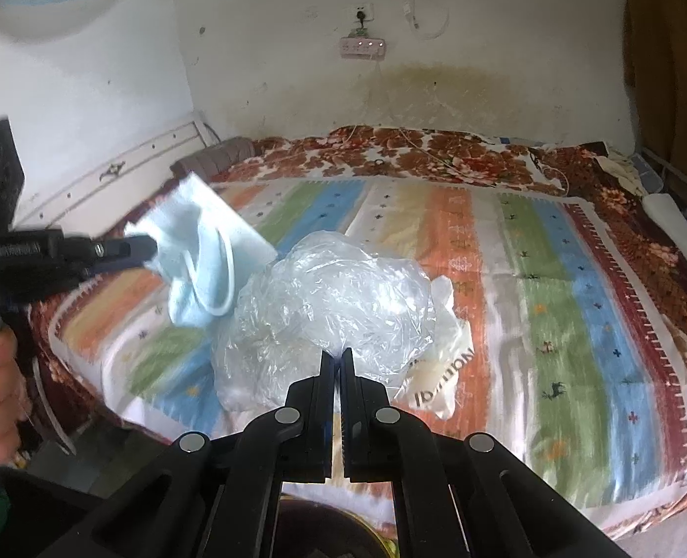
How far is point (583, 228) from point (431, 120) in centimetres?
74.6

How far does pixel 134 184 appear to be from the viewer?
105.7cm

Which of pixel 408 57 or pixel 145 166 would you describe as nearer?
pixel 408 57

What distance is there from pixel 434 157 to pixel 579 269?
676 mm

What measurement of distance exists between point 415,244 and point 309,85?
3.239 ft

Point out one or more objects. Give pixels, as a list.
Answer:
- crumpled clear plastic bag (332,312)

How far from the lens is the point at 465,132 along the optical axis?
3.434 feet

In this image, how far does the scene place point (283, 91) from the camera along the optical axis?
1185mm

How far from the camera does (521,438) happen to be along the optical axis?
10.70 inches

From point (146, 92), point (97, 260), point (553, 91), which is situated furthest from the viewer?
point (146, 92)

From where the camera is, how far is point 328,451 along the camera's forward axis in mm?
70

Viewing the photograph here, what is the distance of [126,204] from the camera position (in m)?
1.023

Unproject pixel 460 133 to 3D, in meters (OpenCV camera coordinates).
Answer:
(0.466, -0.576, 1.043)

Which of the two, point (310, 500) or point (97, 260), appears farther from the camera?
point (310, 500)

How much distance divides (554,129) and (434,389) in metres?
1.199

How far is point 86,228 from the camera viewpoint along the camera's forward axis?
0.857 m

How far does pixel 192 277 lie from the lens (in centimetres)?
14.5

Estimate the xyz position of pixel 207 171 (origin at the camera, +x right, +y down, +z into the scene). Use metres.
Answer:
(-0.592, -0.477, 1.180)
